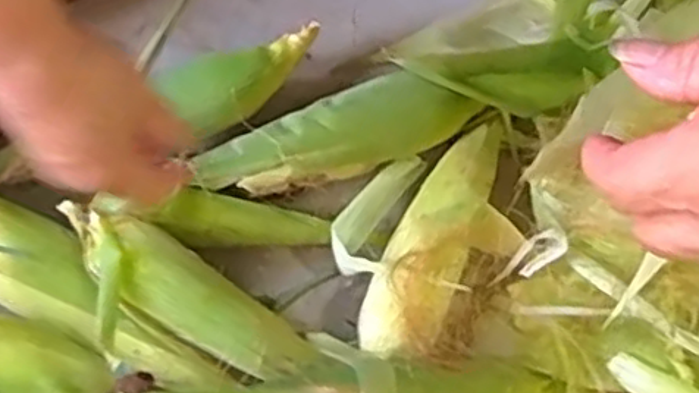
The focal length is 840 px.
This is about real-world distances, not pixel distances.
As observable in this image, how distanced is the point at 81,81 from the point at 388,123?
0.892 ft

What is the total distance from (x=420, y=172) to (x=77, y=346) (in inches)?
10.59

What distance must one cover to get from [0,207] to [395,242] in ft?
0.91

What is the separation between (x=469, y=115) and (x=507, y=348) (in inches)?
6.75

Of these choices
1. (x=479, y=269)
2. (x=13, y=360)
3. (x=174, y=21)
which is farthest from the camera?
(x=174, y=21)

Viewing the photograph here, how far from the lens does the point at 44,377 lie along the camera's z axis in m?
0.51

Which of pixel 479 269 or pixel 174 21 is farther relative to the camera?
pixel 174 21

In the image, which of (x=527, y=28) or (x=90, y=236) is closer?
(x=90, y=236)

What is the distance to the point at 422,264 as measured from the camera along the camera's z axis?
1.797 feet

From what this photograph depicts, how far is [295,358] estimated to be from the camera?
1.687 feet

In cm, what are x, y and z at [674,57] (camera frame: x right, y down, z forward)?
(9.8, -4.2, 25.8)

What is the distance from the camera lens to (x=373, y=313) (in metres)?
0.56

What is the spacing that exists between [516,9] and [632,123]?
192 millimetres

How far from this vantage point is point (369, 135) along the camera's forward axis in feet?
2.00

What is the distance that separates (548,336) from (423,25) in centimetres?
26.2

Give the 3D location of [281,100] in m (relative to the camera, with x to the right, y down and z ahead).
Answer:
(-0.051, -0.072, 0.628)

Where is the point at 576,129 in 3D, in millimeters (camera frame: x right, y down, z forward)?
(143, -42, 537)

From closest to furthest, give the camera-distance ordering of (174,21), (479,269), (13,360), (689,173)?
(689,173) → (13,360) → (479,269) → (174,21)

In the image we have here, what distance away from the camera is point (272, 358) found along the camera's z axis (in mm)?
511

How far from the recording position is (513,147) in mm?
635

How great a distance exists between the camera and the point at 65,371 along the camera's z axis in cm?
51.4

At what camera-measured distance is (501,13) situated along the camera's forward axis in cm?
67.5

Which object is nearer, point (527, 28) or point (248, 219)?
point (248, 219)
